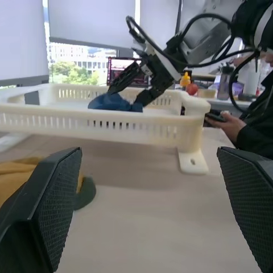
what's the real distance pixel (47, 205) to pixel (58, 174)
Use m. Leave out the unit.
0.012

Need depth of pixel (39, 103) from the camera. Use m. Leave out the unit.
0.511

Is pixel (58, 174) more distant from the camera than 0.04m? Answer yes or no.
yes

Check whether the distance from the camera to pixel (44, 86) exceeds 0.22m. Answer yes or no.
yes

